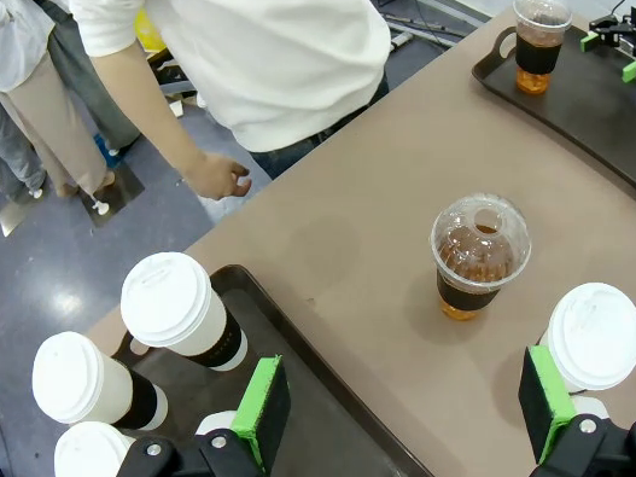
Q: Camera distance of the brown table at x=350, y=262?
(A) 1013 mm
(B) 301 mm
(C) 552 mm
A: C
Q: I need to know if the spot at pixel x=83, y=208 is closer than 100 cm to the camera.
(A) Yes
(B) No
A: B
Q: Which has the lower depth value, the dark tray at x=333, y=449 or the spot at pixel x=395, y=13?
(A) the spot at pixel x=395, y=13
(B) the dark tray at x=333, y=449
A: B
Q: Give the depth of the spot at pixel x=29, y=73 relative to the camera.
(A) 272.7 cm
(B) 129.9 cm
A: B
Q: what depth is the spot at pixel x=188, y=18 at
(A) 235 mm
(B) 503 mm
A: B
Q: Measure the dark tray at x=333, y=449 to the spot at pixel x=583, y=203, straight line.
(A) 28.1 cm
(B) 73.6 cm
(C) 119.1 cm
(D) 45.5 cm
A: D
